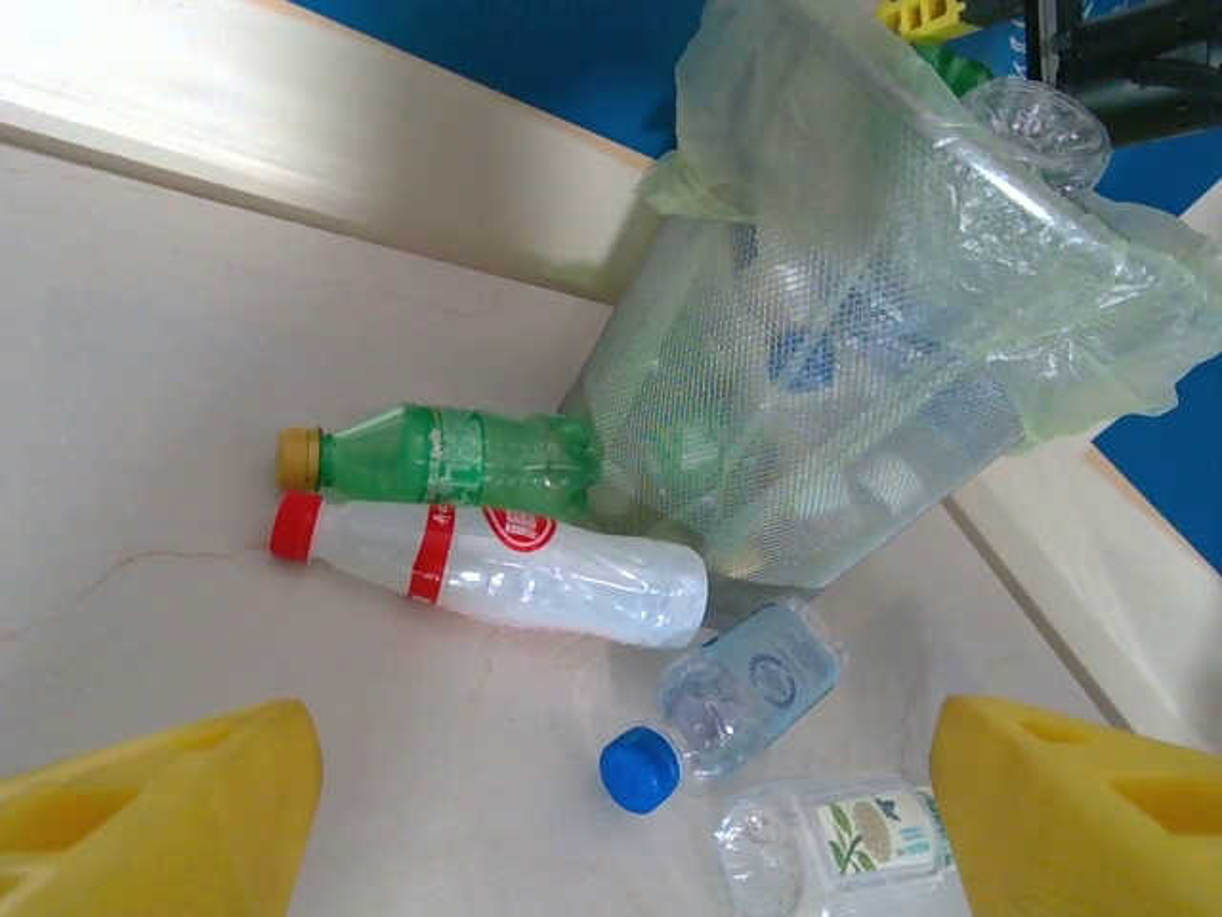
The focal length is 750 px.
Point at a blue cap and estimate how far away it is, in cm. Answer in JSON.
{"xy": [638, 765], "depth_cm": 30.6}
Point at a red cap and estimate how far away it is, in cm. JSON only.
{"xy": [291, 543], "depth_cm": 32.1}
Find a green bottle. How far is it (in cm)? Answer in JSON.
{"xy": [413, 453], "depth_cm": 35.5}
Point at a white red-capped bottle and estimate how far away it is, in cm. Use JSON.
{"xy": [489, 564], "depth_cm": 33.7}
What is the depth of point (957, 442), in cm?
35.5
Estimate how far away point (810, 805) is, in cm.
31.3
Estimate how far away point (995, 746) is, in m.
0.078
